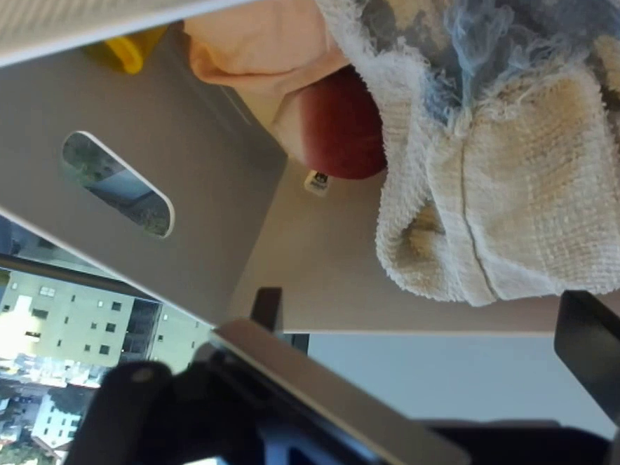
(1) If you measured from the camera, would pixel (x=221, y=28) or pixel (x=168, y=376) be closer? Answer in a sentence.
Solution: Pixel (x=168, y=376) is the nearer one.
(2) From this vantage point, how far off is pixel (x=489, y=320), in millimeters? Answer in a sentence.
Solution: I'd estimate 333 millimetres.
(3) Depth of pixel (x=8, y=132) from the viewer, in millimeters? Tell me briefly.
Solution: 248 millimetres, roughly.
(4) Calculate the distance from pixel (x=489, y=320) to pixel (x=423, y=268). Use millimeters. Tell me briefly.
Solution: About 84 millimetres apart.
